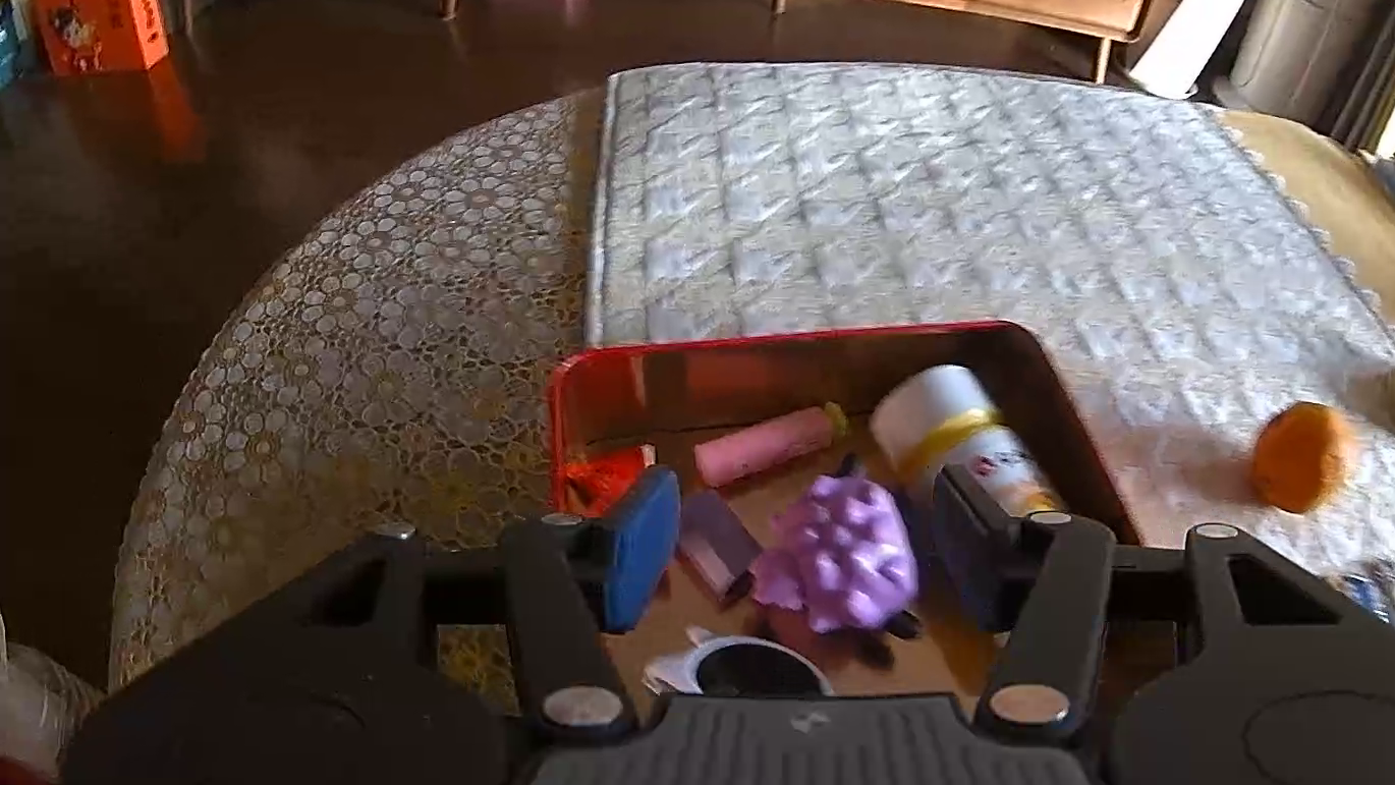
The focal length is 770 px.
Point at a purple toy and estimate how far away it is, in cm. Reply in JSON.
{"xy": [845, 565], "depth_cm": 21.8}
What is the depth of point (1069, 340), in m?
0.375
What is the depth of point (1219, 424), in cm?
34.6
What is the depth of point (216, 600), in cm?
21.3
